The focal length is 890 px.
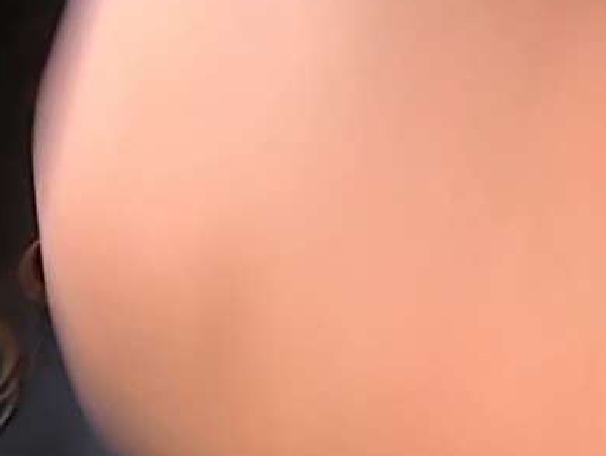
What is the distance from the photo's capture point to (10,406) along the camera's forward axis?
478 mm

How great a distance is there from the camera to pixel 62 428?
0.477 metres

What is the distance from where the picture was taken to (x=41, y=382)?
48.5cm

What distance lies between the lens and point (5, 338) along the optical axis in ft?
1.633

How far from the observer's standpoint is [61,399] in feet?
1.580
